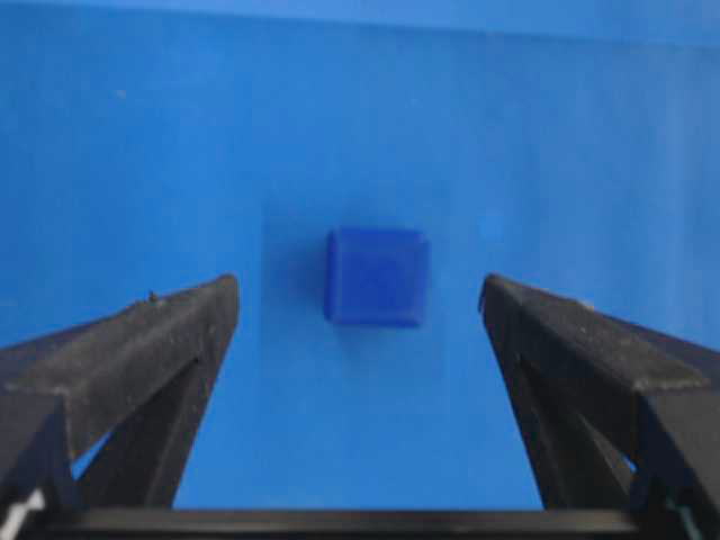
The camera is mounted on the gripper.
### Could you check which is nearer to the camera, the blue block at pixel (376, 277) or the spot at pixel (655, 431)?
The spot at pixel (655, 431).

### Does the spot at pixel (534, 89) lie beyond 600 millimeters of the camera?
No.

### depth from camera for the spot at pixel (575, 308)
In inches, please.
5.1 inches.

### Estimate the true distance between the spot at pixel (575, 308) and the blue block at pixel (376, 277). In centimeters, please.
14.2 centimeters.

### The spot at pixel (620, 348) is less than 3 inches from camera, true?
No.

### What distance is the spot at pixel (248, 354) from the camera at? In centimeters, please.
31.0 centimeters.

